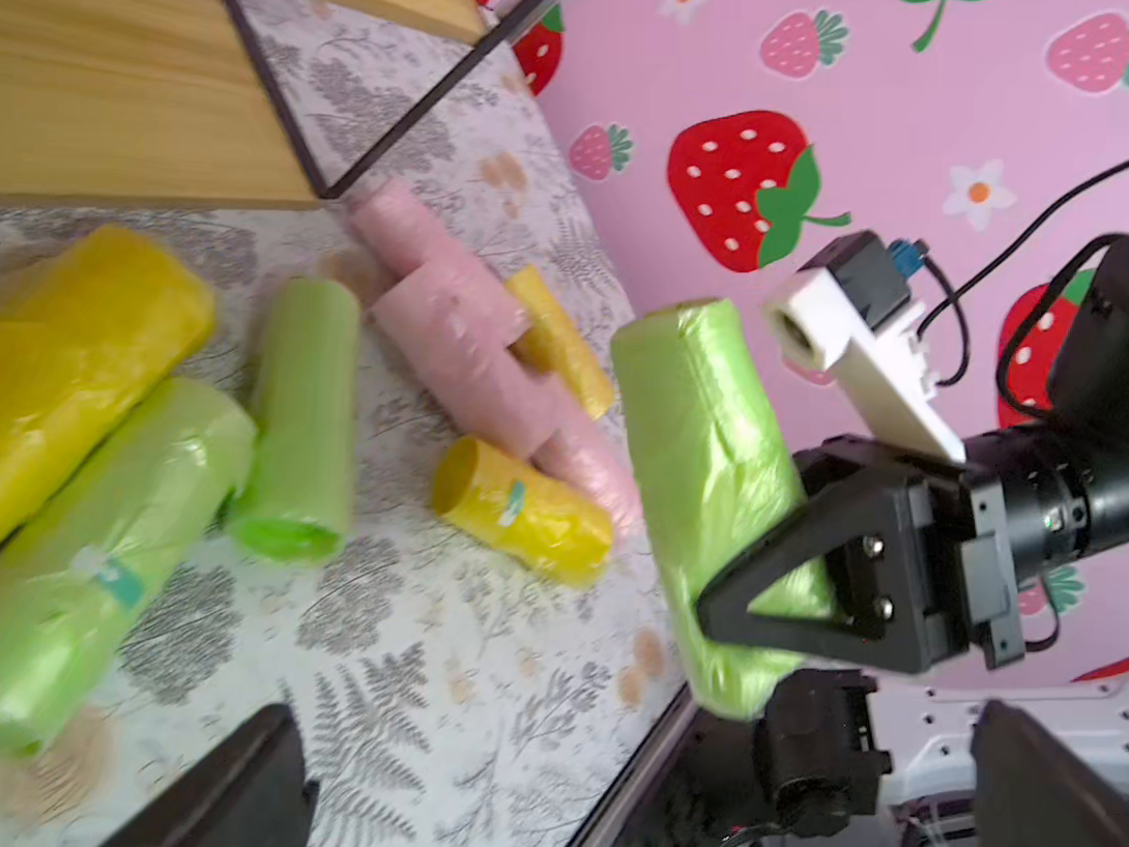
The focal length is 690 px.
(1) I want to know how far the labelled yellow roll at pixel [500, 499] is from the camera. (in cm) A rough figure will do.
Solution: about 44 centimeters
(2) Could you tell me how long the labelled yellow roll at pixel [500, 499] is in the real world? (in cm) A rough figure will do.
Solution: about 13 centimeters
